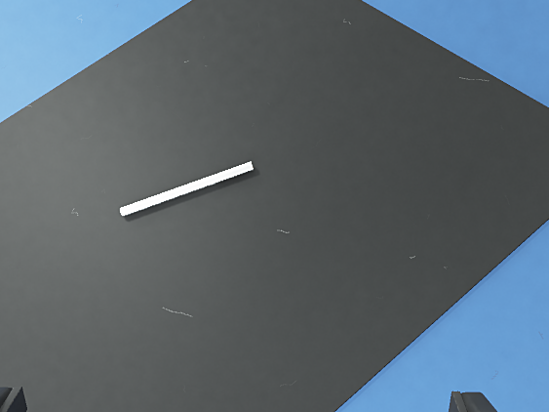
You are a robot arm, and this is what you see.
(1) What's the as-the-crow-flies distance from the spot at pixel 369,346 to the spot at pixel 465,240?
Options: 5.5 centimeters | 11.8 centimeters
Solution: 5.5 centimeters
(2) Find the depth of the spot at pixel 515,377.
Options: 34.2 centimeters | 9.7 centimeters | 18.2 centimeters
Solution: 18.2 centimeters
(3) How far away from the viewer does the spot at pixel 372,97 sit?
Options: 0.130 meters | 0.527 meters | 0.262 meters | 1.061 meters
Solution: 0.262 meters
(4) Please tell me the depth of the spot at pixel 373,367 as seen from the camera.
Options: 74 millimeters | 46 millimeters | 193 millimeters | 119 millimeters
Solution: 193 millimeters
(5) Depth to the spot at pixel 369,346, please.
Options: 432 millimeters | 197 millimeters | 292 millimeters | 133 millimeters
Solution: 197 millimeters
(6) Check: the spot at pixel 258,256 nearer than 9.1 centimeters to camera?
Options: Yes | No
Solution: No
